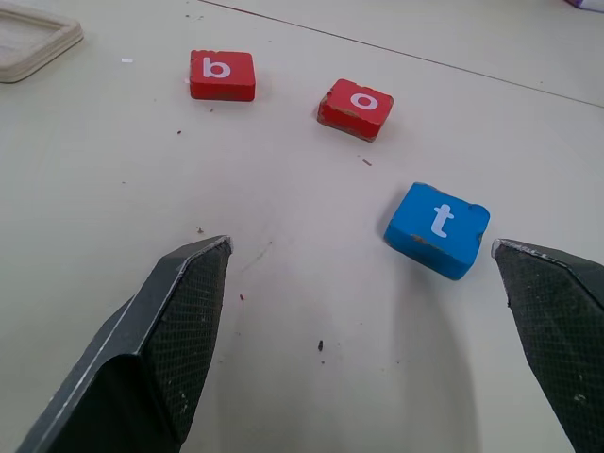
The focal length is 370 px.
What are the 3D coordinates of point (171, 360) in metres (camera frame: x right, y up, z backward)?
(-0.022, -0.024, -0.066)

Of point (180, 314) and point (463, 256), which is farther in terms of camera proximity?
point (463, 256)

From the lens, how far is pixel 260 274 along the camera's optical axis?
0.386 feet

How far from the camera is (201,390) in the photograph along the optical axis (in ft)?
0.268

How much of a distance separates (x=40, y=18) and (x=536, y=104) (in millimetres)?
273

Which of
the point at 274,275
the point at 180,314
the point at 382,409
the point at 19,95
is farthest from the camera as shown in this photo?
the point at 19,95

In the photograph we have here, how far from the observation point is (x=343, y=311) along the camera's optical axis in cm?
11.4

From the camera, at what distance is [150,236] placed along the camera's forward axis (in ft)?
0.393

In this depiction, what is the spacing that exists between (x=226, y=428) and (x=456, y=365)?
0.067m

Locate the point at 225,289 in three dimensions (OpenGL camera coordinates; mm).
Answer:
(-22, -19, -112)

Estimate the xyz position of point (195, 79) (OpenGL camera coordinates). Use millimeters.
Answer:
(-46, 65, -166)

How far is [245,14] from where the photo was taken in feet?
0.754

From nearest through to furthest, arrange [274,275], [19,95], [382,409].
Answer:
[382,409]
[274,275]
[19,95]

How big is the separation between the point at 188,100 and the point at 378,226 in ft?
0.341

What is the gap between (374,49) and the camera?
22.8cm

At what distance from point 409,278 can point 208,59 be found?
0.136m

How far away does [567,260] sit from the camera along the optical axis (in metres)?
0.074

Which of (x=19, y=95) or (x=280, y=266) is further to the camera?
(x=19, y=95)

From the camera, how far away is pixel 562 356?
0.235 ft

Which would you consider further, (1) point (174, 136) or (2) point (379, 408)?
(1) point (174, 136)

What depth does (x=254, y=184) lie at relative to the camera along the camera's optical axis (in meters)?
0.144

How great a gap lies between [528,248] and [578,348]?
26 millimetres
